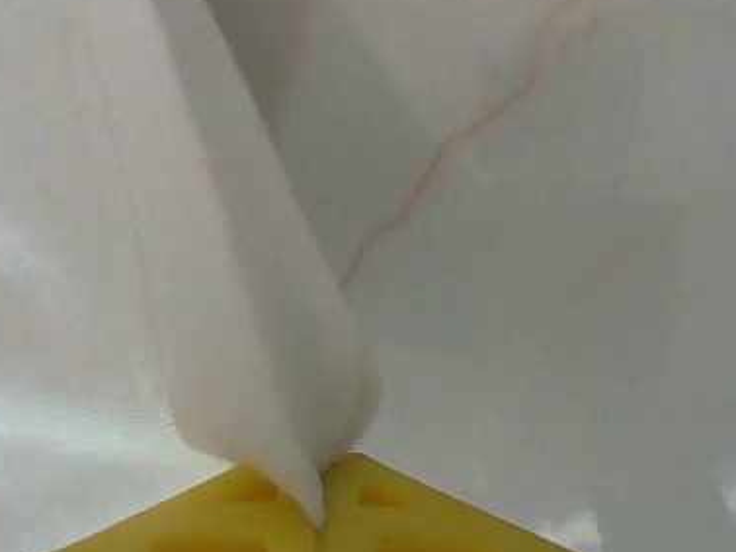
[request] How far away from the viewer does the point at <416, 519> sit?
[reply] About 77 millimetres.
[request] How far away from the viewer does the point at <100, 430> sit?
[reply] About 183 millimetres.
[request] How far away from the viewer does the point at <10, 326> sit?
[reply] About 182 millimetres.
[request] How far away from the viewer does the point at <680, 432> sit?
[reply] About 153 millimetres.
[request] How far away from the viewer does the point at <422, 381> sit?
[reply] About 163 millimetres.
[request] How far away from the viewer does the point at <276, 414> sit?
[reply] About 95 millimetres.
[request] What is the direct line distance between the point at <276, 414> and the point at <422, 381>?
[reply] Somewhere around 71 millimetres.
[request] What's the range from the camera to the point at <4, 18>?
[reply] Looks like 165 millimetres.
